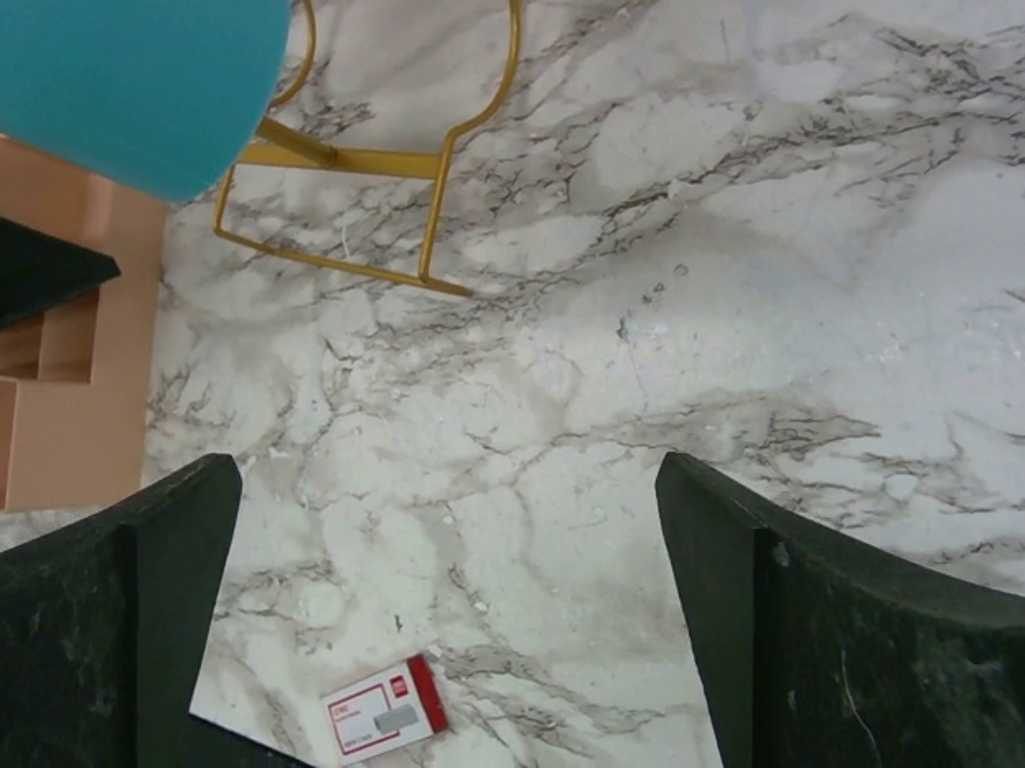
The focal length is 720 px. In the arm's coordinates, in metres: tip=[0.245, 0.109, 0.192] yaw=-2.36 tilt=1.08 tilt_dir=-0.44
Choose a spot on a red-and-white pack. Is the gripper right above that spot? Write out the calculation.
Red-and-white pack: at (386, 711)
Going straight down, the gripper lands at: (700, 459)
Offset right in the image ≈ -0.161 m
Offset up in the image ≈ -0.127 m
Image right, in the arm's axes = (cos(yaw), sin(yaw)) = (cos(-2.36), sin(-2.36)) = (-0.710, -0.704)
Image up, in the arm's axes = (-sin(yaw), cos(yaw)) = (0.704, -0.710)
Move = offset right * image right + offset up * image up = -0.161 * (-0.710, -0.704) + (-0.127) * (0.704, -0.710) = (0.025, 0.204) m
Target = tip + move = (0.245, 0.109) + (0.025, 0.204) = (0.270, 0.313) m
Length of the move = sqrt(0.025^2 + 0.204^2) = 0.206 m
Lined up (within 0.02 m)? 0.206 >= 0.02, so no
